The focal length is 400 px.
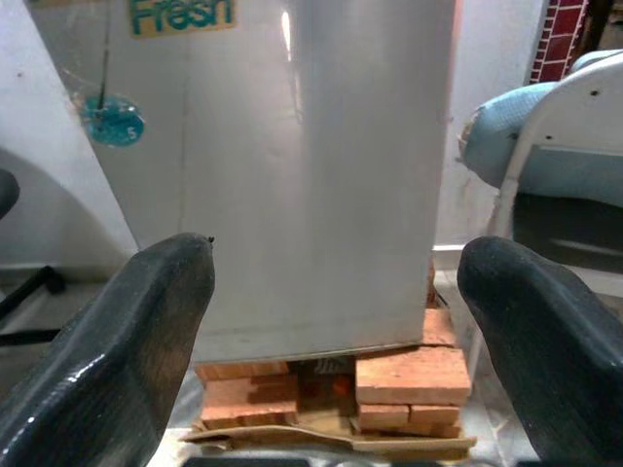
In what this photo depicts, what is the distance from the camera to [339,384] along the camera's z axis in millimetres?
959

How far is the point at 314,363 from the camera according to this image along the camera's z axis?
1.01m

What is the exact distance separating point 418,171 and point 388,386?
0.43 meters

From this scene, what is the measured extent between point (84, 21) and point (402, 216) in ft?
1.49

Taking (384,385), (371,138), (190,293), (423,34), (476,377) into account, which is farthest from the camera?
(476,377)

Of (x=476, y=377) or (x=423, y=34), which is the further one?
(x=476, y=377)

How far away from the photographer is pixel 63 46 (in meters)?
0.42

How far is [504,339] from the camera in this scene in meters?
0.08

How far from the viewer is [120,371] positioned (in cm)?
5.8

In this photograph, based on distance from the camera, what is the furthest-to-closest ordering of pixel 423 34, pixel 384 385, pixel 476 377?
1. pixel 476 377
2. pixel 384 385
3. pixel 423 34

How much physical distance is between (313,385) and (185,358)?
94.5 cm

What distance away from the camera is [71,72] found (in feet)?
1.43

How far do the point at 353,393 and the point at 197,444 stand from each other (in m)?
0.37

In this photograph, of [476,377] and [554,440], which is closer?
[554,440]

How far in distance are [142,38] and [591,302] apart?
47.1 centimetres

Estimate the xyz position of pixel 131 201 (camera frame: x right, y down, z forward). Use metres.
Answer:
(-0.252, -0.043, 0.545)

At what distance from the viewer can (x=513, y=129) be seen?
23.63 inches

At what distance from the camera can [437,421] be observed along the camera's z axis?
793 millimetres

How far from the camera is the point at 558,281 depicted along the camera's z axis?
0.07 m

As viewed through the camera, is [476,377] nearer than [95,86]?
No

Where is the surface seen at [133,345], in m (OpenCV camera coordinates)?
(-0.028, 0.017, 0.061)

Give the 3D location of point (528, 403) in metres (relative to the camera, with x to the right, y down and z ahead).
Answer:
(0.041, 0.033, 0.075)

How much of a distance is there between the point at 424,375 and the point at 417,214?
13.83 inches
